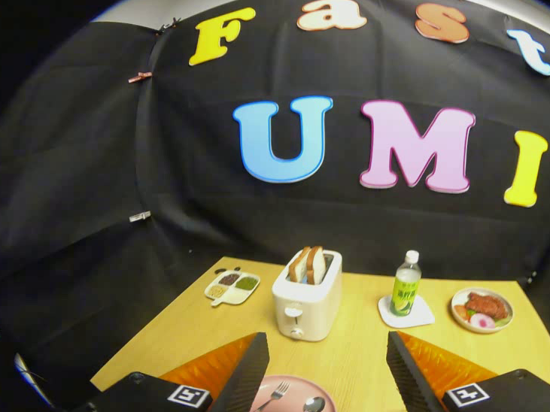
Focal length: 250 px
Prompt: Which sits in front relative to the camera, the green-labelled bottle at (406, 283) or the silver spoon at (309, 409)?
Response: silver spoon

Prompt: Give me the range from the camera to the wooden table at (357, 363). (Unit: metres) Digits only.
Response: 0.395

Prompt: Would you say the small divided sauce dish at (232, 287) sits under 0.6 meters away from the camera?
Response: No.

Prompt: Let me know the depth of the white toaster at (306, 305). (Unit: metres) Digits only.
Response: 0.447

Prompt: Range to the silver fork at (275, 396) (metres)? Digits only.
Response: 0.331

